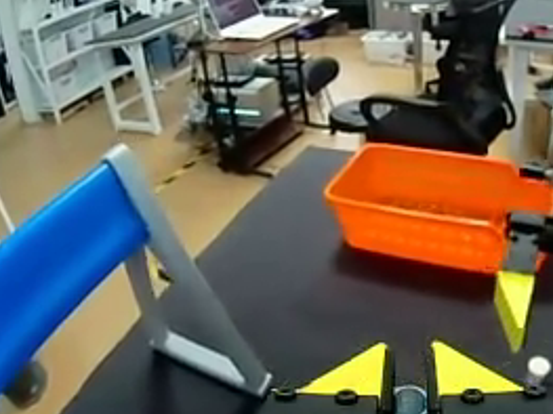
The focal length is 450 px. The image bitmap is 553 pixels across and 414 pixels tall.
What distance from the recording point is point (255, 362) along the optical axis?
43.7cm

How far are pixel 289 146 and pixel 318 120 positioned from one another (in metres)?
0.312

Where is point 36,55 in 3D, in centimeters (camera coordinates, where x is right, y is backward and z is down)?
(-254.4, -389.4, -141.5)

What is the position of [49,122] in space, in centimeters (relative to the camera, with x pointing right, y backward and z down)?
(-240.3, -413.8, -78.8)

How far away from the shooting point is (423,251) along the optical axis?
54.2 centimetres

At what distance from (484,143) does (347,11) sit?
4171 mm

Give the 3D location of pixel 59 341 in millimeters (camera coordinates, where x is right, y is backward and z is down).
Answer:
(-936, -1653, 546)

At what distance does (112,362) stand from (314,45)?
4.496m

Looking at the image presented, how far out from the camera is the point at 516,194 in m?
0.557

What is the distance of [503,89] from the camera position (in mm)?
1482

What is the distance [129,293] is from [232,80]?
5.152 feet

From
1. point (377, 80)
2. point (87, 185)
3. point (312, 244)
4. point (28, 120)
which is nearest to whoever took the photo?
point (87, 185)

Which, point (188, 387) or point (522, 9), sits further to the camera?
point (522, 9)

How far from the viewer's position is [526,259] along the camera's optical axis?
0.217 m

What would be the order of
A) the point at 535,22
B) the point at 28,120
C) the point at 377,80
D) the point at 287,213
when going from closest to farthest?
the point at 287,213
the point at 535,22
the point at 377,80
the point at 28,120

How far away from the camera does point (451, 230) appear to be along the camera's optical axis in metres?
0.490

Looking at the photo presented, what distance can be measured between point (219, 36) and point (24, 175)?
2.138 m

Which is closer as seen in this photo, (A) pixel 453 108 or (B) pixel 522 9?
(A) pixel 453 108

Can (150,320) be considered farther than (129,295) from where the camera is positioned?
No

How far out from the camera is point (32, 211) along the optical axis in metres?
2.639

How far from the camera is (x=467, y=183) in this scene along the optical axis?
59.4 cm

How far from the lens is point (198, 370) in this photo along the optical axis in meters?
0.485

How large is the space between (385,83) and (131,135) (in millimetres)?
2004
